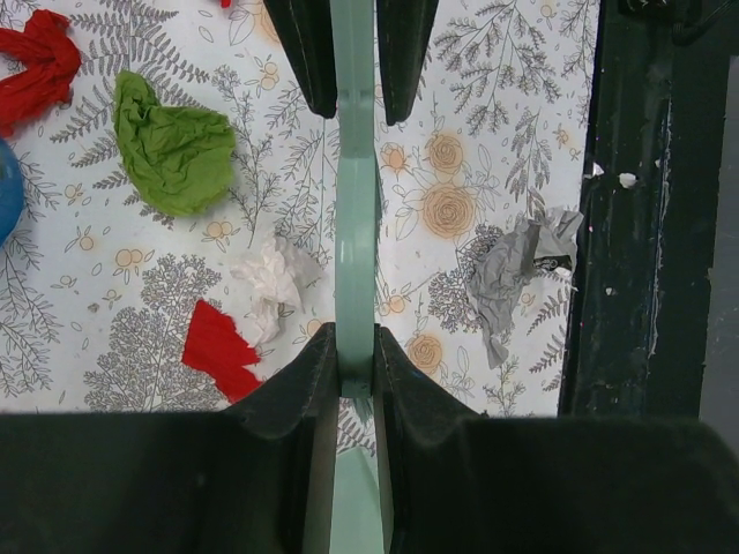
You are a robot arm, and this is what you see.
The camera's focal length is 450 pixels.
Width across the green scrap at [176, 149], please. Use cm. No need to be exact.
8 cm.
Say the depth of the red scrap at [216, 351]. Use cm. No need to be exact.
30 cm.
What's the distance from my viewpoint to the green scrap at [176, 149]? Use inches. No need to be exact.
11 in.
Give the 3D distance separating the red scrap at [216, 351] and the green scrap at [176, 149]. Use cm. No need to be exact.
13 cm.
